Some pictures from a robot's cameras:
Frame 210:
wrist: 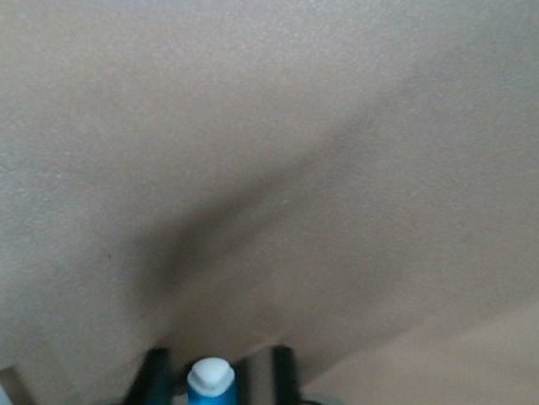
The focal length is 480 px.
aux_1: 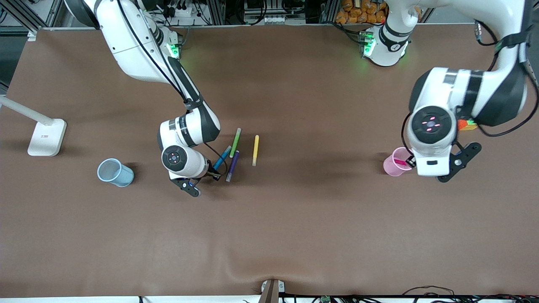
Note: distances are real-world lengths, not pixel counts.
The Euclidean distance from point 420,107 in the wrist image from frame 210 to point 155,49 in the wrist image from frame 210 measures 3 in.
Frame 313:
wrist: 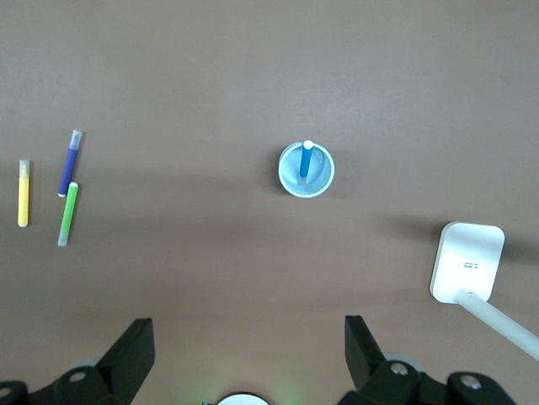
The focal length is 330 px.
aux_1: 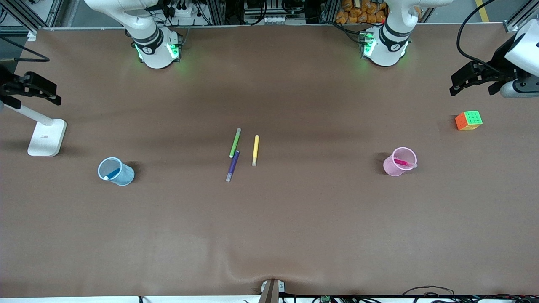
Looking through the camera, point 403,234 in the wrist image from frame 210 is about 6 in away.
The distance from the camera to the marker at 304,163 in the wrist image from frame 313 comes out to 23 in.
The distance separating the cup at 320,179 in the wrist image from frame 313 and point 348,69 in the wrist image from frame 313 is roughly 8 in.
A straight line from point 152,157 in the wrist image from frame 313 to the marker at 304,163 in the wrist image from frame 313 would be 11 in long.
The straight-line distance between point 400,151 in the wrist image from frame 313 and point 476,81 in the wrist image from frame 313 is 7 in.
